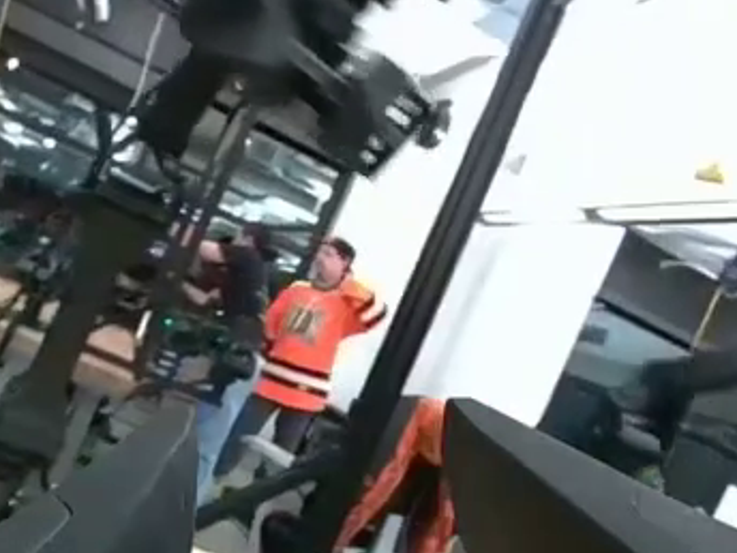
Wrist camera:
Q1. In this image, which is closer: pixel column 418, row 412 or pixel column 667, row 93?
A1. pixel column 418, row 412

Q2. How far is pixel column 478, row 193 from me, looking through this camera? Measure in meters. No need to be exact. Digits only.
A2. 0.8

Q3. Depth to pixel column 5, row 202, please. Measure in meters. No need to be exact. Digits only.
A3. 4.0

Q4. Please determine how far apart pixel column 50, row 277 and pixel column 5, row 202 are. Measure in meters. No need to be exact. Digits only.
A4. 2.7

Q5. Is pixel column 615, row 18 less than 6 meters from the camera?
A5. Yes.

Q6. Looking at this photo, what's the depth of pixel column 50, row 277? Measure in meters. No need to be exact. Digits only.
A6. 1.8

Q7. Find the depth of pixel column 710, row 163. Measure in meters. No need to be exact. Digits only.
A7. 3.1

